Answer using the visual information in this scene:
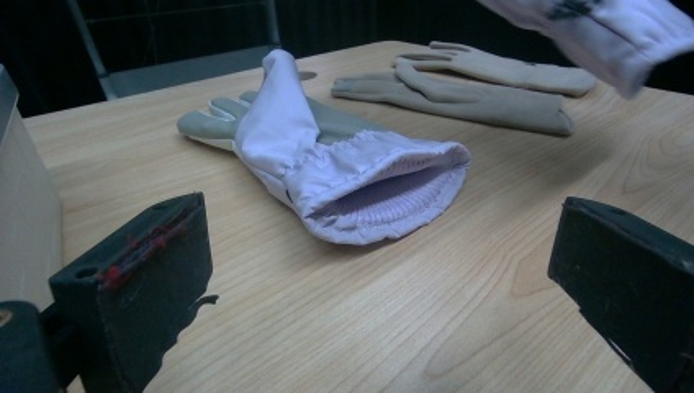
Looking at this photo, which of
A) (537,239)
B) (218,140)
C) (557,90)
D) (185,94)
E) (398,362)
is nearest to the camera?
(398,362)

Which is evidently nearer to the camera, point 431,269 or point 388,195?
point 431,269

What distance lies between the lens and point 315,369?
5.37 inches

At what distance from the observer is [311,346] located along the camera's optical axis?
0.144 metres

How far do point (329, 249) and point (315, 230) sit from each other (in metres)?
0.026

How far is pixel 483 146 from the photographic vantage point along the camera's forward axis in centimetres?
28.7

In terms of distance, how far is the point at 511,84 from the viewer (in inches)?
15.81

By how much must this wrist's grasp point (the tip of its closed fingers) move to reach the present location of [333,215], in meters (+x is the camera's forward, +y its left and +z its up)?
(0.065, 0.017, -0.002)

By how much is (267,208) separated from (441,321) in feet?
0.417

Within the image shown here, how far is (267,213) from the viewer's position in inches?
8.78

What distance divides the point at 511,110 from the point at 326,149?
0.678ft

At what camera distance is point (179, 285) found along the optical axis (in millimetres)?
77

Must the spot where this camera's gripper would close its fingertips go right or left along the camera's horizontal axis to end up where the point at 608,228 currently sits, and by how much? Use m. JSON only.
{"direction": "right", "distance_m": 0.044}

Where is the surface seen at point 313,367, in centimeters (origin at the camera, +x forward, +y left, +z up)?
(13.7, 1.3, -6.6)

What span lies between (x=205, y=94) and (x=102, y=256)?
1.381 feet

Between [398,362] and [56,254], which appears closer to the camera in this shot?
[398,362]

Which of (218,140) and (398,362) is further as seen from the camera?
(218,140)

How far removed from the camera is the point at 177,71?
108.5 centimetres

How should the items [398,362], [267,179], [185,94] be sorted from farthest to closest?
[185,94]
[267,179]
[398,362]

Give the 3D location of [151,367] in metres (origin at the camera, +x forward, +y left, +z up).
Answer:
(0.068, 0.038, -0.033)

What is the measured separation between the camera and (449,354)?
0.139 m

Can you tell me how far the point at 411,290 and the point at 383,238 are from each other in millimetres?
39

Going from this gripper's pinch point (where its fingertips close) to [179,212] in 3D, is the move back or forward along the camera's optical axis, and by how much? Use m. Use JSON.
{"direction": "back", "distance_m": 0.035}

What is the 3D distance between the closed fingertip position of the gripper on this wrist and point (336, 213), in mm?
68

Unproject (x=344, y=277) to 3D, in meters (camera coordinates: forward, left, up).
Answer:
(0.176, 0.001, -0.040)

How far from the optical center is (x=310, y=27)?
1304mm

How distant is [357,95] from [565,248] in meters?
0.325
